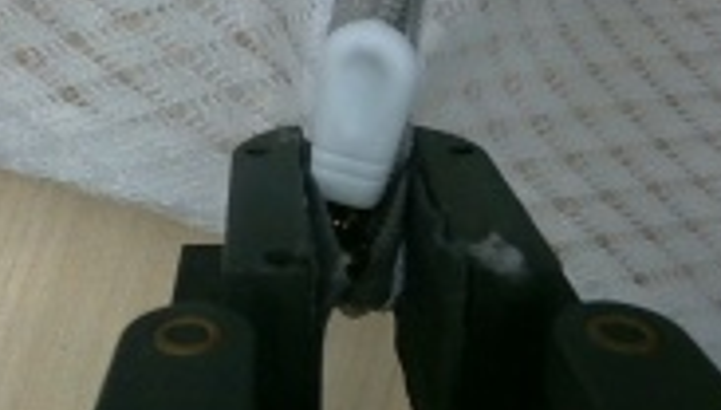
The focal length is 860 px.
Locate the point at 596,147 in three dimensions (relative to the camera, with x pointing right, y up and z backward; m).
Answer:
(0.038, 0.010, -0.144)

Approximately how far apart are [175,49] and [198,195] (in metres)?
0.02

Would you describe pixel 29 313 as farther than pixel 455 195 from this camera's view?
Yes

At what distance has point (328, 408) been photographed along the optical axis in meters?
0.14

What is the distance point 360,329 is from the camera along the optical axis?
0.14 m

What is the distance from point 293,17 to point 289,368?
0.263 feet

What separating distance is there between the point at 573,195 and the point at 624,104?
0.02 m

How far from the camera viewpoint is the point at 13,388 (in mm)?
131

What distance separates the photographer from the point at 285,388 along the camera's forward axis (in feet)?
0.24

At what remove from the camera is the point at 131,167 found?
0.13 metres

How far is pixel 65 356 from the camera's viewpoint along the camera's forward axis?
13.3cm

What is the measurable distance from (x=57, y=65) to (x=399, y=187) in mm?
69

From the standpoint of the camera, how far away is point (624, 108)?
0.476ft

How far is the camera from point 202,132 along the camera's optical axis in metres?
0.14

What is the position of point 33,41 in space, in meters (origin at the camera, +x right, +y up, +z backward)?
(-0.053, 0.027, -0.134)

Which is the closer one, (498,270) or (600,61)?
(498,270)

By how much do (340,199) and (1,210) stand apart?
6.7 centimetres

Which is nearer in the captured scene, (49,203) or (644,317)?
(644,317)

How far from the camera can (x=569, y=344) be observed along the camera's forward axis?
67 millimetres

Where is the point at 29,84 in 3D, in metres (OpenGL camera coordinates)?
(-0.054, 0.019, -0.133)
